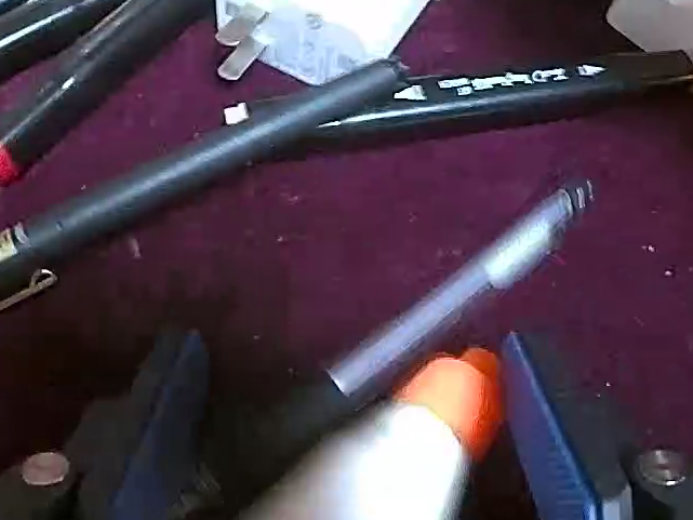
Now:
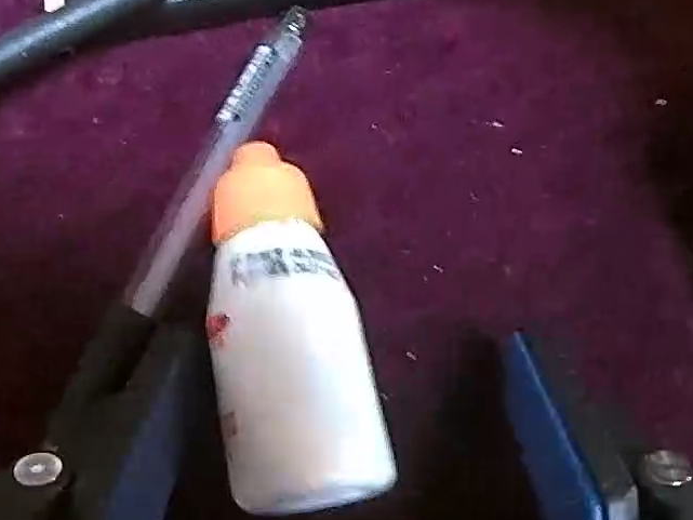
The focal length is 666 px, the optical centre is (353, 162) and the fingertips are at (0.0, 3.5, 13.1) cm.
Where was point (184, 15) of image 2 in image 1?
[363, 134]
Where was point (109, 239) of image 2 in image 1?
[290, 352]
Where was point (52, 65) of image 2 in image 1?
[230, 177]
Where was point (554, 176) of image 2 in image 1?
out of view
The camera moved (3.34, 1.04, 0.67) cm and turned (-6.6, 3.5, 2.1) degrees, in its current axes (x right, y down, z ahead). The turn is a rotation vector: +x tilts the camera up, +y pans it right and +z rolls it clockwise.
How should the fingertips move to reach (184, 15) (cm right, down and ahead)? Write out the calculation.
Match in image 1: (363, 134)
Lens distortion: small
Corrected for the turn = (363, 134) rotated by (6.6, -3.5, -2.1) degrees = (320, 57)
Disparity in x = 320 − 184 = 136 px
Pixels from centre = 320 − 353 = -33 px
Depth = (focal length × move right − pixels from centre × move ahead) / disparity = (666 × 3.34 − (-33) × 0.67) / 136 = (2224.44 − (-22.11)) / 136 = 2246.55 / 136 = 16.5 cm
Right of the camera ≈ -4.4 cm
Down from the camera ≈ -3.8 cm
Offset = (right, down, depth) − fingertips = (-4.4, -3.8, 16.5) − (0.0, 3.5, 13.1) = (-4.4, -7.3, 3.4) cm
Between the fingers? no
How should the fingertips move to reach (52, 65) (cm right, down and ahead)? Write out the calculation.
Match in image 1: (230, 177)
Lens distortion: too large to triangulate
Estimated depth ≈ 15.3 cm
Right of the camera ≈ -7.5 cm
Down from the camera ≈ -2.4 cm
Offset = (right, down, depth) − fingertips = (-7.5, -2.4, 15.3) − (0.0, 3.5, 13.1) = (-7.5, -5.9, 2.2) cm
Between the fingers? no
